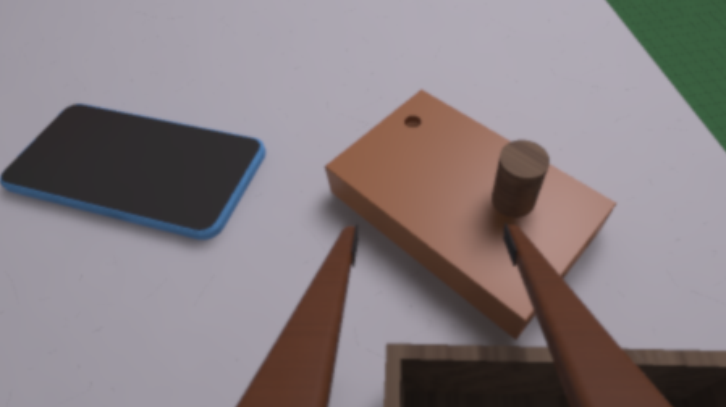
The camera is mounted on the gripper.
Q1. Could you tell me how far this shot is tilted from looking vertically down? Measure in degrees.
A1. 34

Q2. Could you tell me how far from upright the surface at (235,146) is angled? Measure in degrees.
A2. 90

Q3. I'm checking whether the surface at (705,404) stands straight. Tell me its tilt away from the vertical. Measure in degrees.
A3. 0

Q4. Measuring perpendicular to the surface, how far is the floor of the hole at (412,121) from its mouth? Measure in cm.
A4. 0.5

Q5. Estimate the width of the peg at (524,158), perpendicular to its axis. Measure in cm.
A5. 2.1

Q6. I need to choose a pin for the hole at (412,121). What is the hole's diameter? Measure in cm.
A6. 1.0

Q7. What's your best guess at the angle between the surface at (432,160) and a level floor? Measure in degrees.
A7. 0

